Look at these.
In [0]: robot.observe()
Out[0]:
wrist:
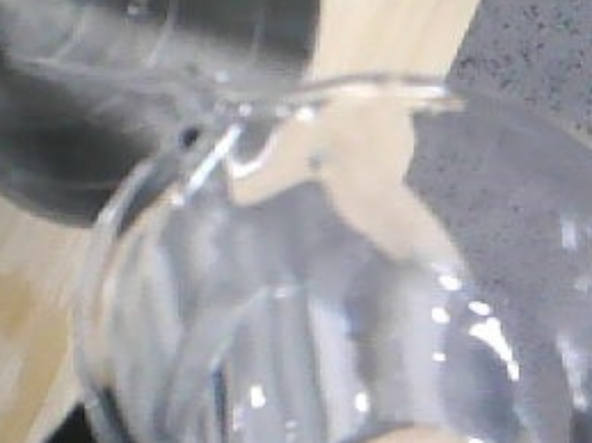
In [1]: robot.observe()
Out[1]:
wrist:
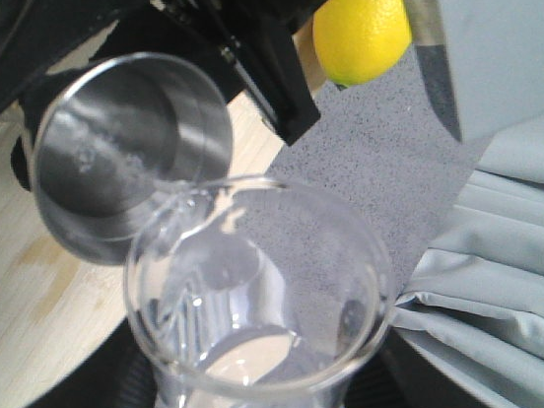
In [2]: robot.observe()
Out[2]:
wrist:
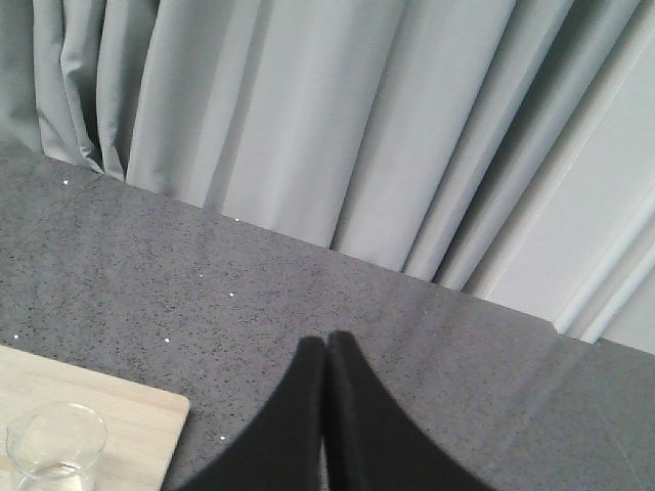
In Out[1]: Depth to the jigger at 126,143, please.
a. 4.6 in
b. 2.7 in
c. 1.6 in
a
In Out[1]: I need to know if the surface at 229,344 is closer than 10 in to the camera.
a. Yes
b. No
a
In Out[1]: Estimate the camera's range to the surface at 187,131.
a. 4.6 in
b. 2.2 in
a
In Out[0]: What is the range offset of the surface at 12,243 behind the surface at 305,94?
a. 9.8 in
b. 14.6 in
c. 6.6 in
c
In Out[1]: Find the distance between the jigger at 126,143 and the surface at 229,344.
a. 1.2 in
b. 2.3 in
b
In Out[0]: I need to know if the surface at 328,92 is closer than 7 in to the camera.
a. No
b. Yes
b
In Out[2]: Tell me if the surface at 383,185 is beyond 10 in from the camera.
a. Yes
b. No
a
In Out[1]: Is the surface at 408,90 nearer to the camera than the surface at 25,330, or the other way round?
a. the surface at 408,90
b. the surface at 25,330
b
